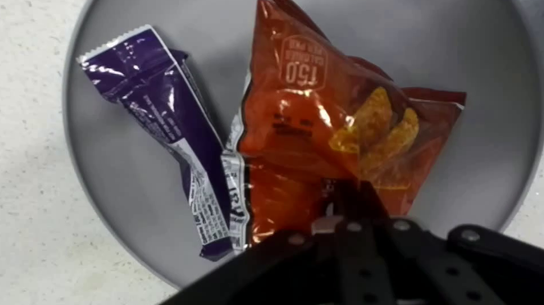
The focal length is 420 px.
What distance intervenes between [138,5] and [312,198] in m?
0.137

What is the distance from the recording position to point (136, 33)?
215 millimetres

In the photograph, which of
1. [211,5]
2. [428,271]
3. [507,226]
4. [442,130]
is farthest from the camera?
[507,226]

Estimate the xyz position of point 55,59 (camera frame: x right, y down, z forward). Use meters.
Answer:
(-0.125, -0.053, 0.243)

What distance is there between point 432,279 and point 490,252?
0.093 feet

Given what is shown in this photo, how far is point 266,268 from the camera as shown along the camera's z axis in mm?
104

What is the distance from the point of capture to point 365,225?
4.77 inches

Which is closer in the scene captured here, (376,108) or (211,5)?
(376,108)

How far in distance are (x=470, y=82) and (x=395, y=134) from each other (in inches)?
3.10

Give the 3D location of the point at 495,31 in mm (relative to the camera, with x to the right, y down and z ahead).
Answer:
(110, -60, 205)

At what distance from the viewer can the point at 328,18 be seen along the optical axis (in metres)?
0.214

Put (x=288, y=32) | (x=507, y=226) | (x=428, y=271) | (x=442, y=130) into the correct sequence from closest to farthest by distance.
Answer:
(x=428, y=271) → (x=288, y=32) → (x=442, y=130) → (x=507, y=226)

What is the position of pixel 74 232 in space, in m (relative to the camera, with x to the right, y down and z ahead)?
(-0.142, 0.058, 0.300)

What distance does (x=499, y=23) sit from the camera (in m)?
0.203

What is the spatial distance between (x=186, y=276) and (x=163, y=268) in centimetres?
1.7

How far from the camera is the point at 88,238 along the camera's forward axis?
30.1 cm

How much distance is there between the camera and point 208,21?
0.222 m

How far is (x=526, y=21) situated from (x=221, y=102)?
0.161 m

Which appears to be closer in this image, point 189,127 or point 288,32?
point 288,32

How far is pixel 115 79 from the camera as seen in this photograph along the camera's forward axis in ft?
0.692

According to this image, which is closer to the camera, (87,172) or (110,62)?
(110,62)

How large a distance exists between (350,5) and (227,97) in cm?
8.3

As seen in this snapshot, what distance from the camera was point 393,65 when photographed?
22.1 cm
